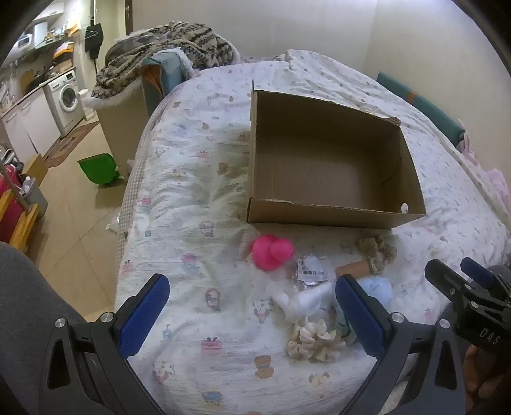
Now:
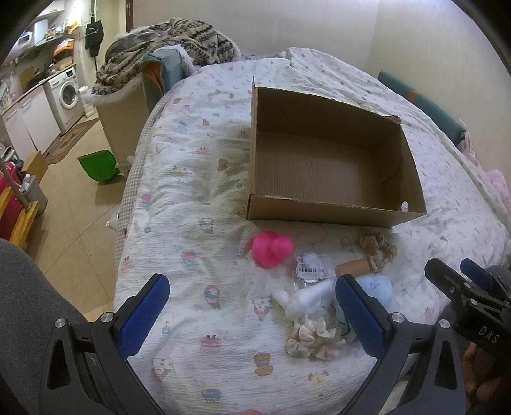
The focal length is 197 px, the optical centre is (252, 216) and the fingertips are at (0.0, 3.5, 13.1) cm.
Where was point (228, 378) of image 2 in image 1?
[229, 380]
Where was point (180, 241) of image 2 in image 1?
[181, 245]
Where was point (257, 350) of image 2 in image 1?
[258, 352]
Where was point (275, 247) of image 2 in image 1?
[274, 250]
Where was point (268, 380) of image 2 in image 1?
[269, 382]
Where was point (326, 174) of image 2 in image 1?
[325, 176]
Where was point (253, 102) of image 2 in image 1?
[253, 105]
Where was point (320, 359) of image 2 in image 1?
[320, 361]
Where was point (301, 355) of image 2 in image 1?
[302, 357]
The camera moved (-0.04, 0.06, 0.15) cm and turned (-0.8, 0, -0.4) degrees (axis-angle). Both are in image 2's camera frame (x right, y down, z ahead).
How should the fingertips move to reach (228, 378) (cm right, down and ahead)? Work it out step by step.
Match in image 1: (229, 380)
Lens distortion: too large to triangulate
Depth: about 15.0 cm
Right of the camera: about -2.5 cm
Down from the camera: about 16.6 cm
Offset = (right, down, depth) - fingertips = (-2.5, 16.6, 15.0) - (0.0, 3.5, 13.1) = (-2.5, 13.1, 1.9) cm
Would closing now pinch that exact spot? no
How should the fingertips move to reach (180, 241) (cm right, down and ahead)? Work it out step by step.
Match in image 1: (181, 245)
Lens distortion: small
With the camera's turn undone = (181, 245) rotated by (0.8, 0, 0.4) degrees = (181, 242)
Parallax in x = 181 - 180 = 1 px, too small to triangulate
Depth: about 25.1 cm
Right of the camera: about -9.7 cm
Down from the camera: about 3.3 cm
Offset = (right, down, depth) - fingertips = (-9.7, 3.3, 25.1) - (0.0, 3.5, 13.1) = (-9.7, -0.2, 12.0) cm
Would closing now pinch that exact spot? no
